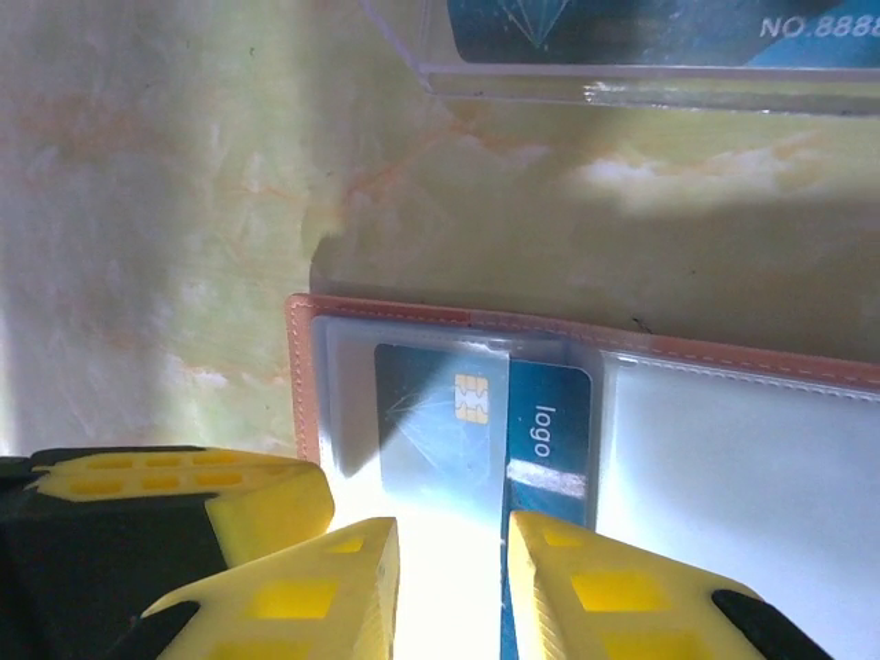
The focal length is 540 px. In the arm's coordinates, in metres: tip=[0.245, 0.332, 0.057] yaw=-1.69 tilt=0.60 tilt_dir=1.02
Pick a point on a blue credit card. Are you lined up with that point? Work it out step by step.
Blue credit card: at (437, 413)
Going straight down, the gripper lands at: (522, 475)
Offset right in the image ≈ -0.021 m
Offset up in the image ≈ 0.011 m
Image right, in the arm's axes = (cos(yaw), sin(yaw)) = (cos(-1.69), sin(-1.69)) = (-0.119, -0.993)
Image up, in the arm's axes = (-sin(yaw), cos(yaw)) = (0.993, -0.119)
Move = offset right × image right + offset up × image up = -0.021 × (-0.119, -0.993) + 0.011 × (0.993, -0.119) = (0.013, 0.020) m
Goal = tip + move = (0.245, 0.332) + (0.013, 0.020) = (0.258, 0.352) m
Distance to move = √(0.013² + 0.020²) = 0.024 m
Lined up (within 0.02 m)? 0.024 ≥ 0.02, so no
